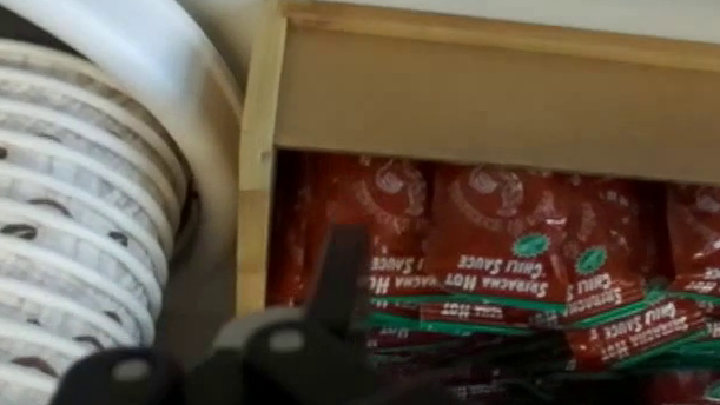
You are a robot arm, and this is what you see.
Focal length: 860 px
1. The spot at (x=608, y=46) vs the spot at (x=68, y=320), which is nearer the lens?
The spot at (x=68, y=320)
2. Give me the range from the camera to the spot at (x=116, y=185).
22.5 centimetres
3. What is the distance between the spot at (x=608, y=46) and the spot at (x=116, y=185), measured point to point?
14.1 centimetres
